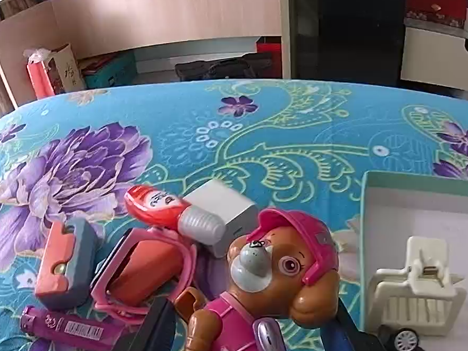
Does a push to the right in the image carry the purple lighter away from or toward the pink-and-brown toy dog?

toward

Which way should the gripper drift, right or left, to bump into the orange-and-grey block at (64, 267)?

left

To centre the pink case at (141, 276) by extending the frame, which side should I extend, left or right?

left

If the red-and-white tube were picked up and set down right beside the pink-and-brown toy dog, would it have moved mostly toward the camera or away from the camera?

toward the camera

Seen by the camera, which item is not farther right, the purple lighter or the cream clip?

the purple lighter

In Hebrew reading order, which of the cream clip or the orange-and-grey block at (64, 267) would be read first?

the cream clip

